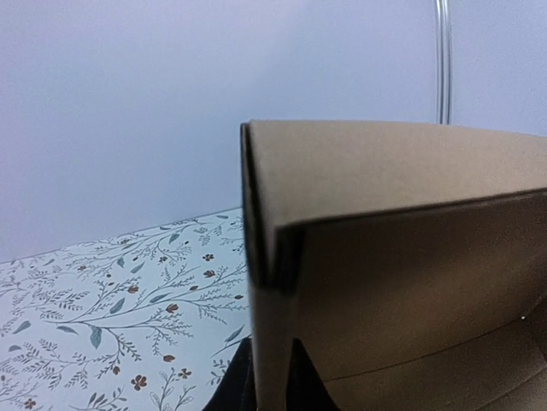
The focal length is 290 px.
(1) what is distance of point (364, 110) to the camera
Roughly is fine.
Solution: It's about 59 cm away.
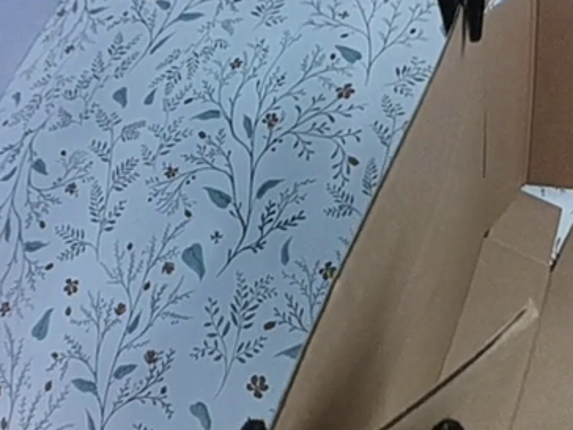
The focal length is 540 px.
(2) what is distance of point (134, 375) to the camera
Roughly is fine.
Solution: It's about 41 cm away.
